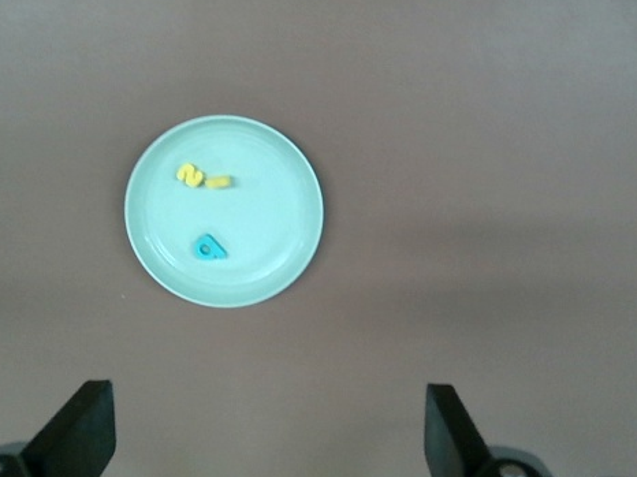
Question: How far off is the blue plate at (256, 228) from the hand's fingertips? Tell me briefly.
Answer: Approximately 40.1cm.

